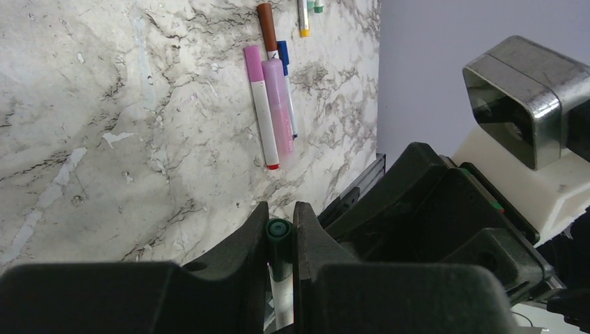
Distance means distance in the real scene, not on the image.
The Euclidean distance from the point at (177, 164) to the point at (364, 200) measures 13.5 cm.
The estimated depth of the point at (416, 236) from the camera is 16.7 cm.
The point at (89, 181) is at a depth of 16.5 cm.
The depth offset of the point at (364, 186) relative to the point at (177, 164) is 44.3 cm.
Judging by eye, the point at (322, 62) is 41.2 cm from the camera.
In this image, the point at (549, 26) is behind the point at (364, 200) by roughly 37.9 cm.
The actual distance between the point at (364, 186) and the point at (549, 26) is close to 45.1 cm.
